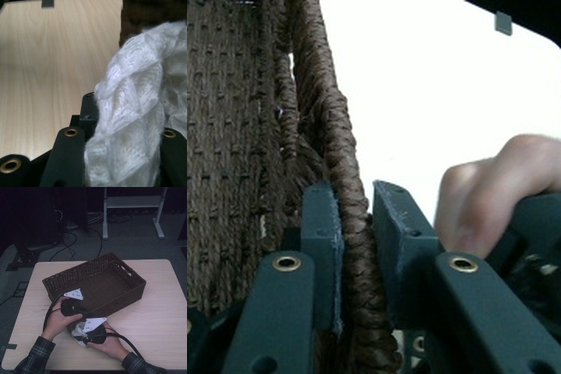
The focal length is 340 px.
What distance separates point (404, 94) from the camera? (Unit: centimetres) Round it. 32 cm.
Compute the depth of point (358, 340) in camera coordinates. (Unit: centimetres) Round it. 8 cm.
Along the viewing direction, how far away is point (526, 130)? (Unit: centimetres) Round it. 35 cm.
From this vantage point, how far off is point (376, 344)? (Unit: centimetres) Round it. 8 cm.
